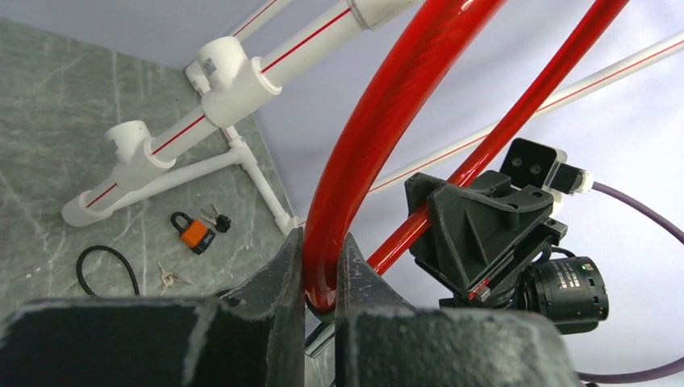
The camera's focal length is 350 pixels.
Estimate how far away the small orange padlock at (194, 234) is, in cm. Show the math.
Actual size ~ 7.2 cm
Edge pixels: (171, 216), (208, 245)
Size in pixels = sqrt((208 - 171)**2 + (245 - 216)**2) = 47 px
Depth = focal length * actual size / size in pixels = 350 * 7.2 / 47 = 53.6 cm
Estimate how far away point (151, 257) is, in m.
0.489
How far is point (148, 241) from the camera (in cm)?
49.5
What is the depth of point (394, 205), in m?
0.808
